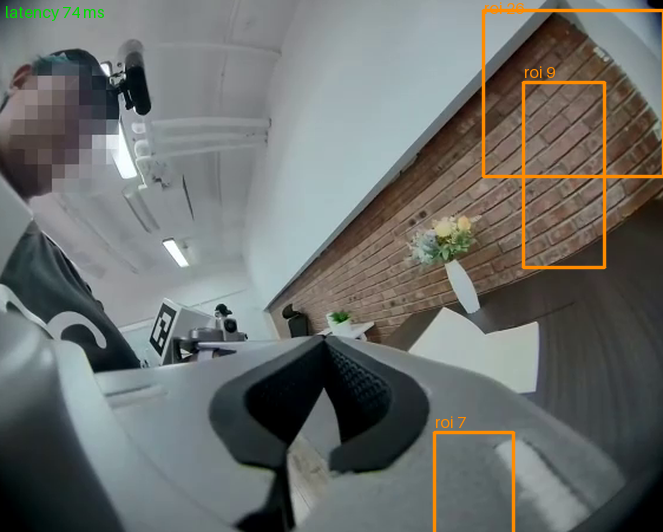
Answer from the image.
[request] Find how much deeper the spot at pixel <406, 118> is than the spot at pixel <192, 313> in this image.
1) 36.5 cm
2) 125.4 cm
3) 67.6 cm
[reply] 1
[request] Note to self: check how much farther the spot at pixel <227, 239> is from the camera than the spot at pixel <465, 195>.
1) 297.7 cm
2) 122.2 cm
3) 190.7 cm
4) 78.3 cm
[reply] 1
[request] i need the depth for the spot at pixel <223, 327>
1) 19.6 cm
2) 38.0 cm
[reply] 1
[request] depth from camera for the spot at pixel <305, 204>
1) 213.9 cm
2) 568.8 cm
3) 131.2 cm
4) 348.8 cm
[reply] 3
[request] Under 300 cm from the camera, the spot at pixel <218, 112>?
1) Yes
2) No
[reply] 1
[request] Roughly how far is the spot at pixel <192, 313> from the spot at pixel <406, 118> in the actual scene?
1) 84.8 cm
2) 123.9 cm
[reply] 1
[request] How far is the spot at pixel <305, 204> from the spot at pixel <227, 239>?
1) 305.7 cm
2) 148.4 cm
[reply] 1
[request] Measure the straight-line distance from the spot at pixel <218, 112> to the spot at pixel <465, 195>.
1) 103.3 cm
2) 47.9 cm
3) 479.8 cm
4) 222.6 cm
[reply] 4
